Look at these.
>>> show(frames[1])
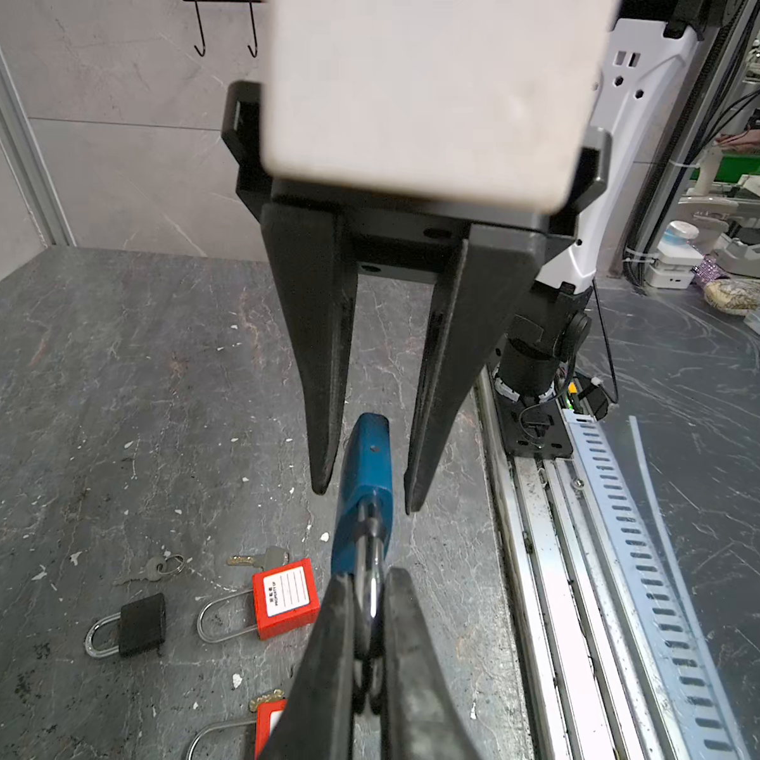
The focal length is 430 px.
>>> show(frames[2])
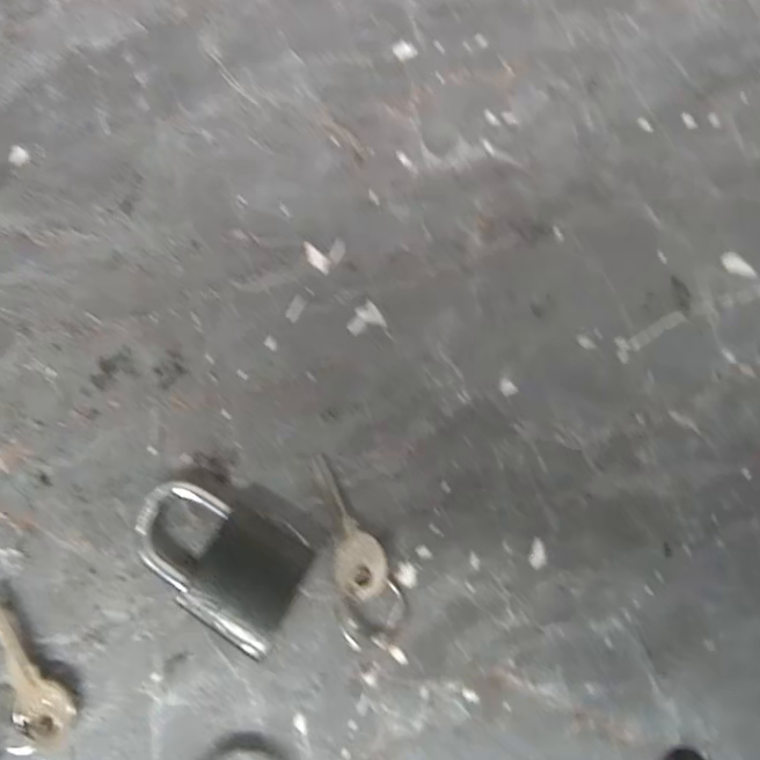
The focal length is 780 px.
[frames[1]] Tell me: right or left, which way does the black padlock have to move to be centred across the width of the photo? right
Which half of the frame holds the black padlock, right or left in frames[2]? left
